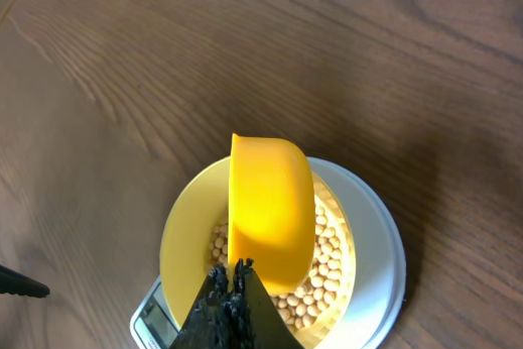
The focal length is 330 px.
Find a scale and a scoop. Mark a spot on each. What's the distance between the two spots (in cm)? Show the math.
Scale: pixel (356, 337), depth ≈ 18.7 cm
Scoop: pixel (270, 175), depth ≈ 11.6 cm
Offset in the image plane ≈ 11.0 cm
Depth offset = 18.7 - 11.6 = 7.1 cm
Distance = sqrt(offset in the image plane^2 + depth offset^2) = sqrt(11.0^2 + 7.1^2) = 13.1 cm
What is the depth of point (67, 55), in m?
0.512
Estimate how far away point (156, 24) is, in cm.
41.6
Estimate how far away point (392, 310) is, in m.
0.192
